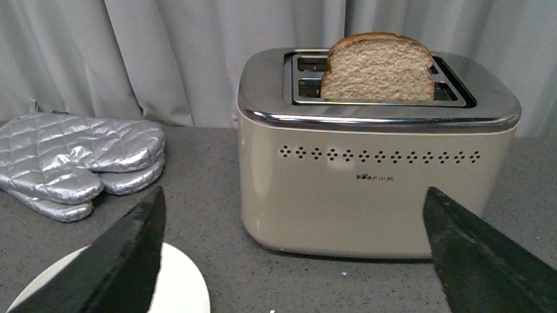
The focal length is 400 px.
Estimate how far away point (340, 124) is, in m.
0.318
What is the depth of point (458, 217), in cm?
8.6
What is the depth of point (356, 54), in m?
0.341
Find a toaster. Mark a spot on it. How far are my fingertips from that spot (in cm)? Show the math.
Where the fingertips would meet: pixel (285, 197), depth ≈ 10.0 cm
Toaster: pixel (338, 173), depth ≈ 34.2 cm
Forward = object depth − fingertip depth = 34.2 − 10.0 = 24.2 cm
Right of the fingertips ≈ 6.5 cm
Down from the fingertips ≈ 3.4 cm
Total distance = √(forward² + right² + down²) = √(24.2² + 6.5² + 3.4²) = 25.3 cm
